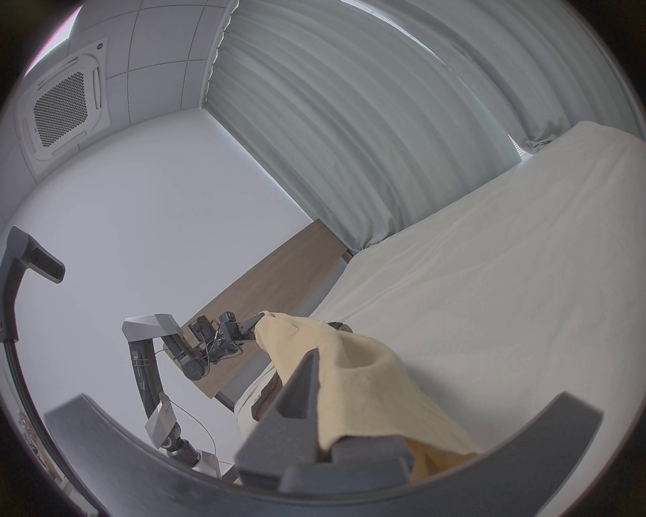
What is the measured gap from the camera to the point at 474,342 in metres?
0.26

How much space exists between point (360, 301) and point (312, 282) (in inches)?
22.12

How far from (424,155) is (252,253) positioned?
1.30 meters

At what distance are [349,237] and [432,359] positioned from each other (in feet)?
4.22

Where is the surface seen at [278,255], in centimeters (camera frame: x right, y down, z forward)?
(-32.4, -2.3, 124.1)

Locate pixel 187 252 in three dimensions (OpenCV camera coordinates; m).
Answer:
(-0.891, -0.040, 0.970)

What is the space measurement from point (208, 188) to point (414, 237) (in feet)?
5.05

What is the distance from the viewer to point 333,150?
1.15 m

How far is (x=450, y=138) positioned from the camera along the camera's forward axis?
2.323 feet

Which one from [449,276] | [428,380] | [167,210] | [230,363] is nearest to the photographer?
[428,380]

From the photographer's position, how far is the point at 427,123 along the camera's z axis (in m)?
0.73

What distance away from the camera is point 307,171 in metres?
1.35

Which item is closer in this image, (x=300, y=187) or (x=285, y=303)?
(x=285, y=303)

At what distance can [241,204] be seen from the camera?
4.278 ft

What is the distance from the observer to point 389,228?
125.4 centimetres

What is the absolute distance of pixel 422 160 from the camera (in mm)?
875

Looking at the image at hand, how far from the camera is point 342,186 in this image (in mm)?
1287

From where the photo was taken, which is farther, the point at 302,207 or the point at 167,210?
the point at 302,207

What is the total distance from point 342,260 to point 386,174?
0.82 m

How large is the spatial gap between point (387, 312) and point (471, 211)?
0.62 meters

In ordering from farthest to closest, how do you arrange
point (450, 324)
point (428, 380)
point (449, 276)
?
point (449, 276), point (450, 324), point (428, 380)

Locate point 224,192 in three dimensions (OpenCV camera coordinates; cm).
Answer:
(-80.5, -54.5, 126.3)

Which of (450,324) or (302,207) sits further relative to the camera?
(302,207)
